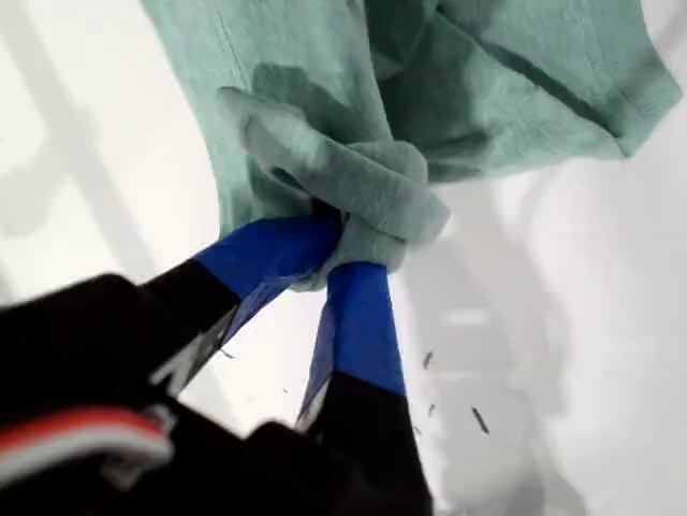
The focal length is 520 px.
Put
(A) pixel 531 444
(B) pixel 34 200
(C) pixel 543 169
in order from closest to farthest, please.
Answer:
(C) pixel 543 169, (A) pixel 531 444, (B) pixel 34 200

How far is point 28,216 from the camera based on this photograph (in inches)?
15.64

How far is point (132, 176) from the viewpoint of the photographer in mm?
332

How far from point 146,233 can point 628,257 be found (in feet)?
0.923

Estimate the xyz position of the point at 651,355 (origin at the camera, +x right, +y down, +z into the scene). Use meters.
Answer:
(0.131, 0.041, 0.223)

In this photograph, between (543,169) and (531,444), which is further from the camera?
(531,444)

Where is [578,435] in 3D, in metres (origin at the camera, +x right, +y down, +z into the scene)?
(0.116, 0.087, 0.259)

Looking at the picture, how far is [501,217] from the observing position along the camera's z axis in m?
0.215

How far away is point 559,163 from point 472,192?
0.034m

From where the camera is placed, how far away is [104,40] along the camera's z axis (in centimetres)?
29.6

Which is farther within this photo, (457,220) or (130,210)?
(130,210)

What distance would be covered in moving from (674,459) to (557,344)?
0.080 metres

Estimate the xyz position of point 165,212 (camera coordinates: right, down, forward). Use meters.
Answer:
(-0.110, -0.029, 0.335)

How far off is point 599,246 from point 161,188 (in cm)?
24.6

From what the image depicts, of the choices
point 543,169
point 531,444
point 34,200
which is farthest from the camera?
point 34,200

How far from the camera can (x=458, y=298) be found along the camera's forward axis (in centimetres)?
24.4

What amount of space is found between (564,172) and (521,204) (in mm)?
20

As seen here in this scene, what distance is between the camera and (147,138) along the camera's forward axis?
12.35 inches

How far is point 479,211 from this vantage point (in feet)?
0.713

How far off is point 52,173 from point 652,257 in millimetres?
361

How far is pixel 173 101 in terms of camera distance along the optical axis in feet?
0.962

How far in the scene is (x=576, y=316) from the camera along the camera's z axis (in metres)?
0.226

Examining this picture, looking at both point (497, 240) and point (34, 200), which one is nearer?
point (497, 240)
